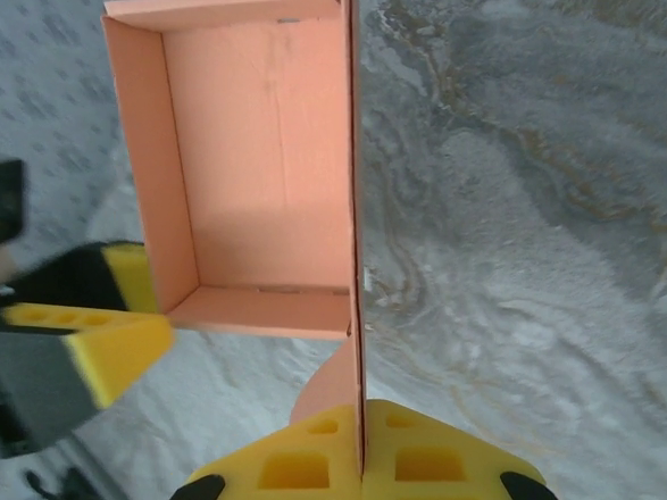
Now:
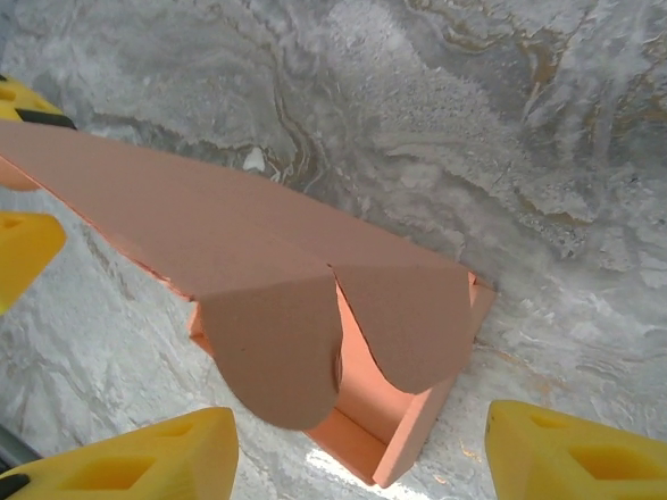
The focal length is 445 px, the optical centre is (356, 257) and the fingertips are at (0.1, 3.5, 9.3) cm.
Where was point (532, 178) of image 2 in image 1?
[660, 367]
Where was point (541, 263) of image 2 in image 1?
out of view
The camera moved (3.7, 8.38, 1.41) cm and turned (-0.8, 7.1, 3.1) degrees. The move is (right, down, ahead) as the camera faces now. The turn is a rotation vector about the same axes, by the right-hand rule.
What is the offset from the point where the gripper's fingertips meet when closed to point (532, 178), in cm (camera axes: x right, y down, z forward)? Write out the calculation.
Match in image 1: (660, 367)
Lens distortion: small
Without the rotation = (660, 367) rotated by (0.8, -7.1, -3.1) degrees = (589, 339)
Shift in y = 339 - 178 = 161 px
Pixels from centre = 339 - 257 = 82 px
Depth = (focal length * move down - pixels from centre * move ahead) / shift = (445 * 8.38 - 82 * 1.41) / 161 = (3729.1 - 115.62) / 161 = 3613.48 / 161 = 22.4 cm
Right of the camera = (x - centre x) * depth / focal length = (532 - 356) * 22.4 / 445 = 8.9 cm
Down from the camera = (y - centre y) * depth / focal length = (178 - 257) * 22.4 / 445 = -4.0 cm
Offset = (right, down, depth) - fingertips = (8.9, -4.0, 22.4) - (0.1, 3.5, 9.3) = (8.8, -7.5, 13.1) cm
Between the fingers? no
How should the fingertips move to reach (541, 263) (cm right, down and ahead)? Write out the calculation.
Match in image 1: out of view, so can't triangulate
Depth by eye ~ 21.4 cm
Right of the camera = (x - centre x) * depth / focal length = (541 - 356) * 21.4 / 445 = 8.9 cm
Down from the camera = (y - centre y) * depth / focal length = (263 - 257) * 21.4 / 445 = 0.3 cm
Offset = (right, down, depth) - fingertips = (8.9, 0.3, 21.4) - (0.1, 3.5, 9.3) = (8.8, -3.2, 12.1) cm
Between the fingers? no
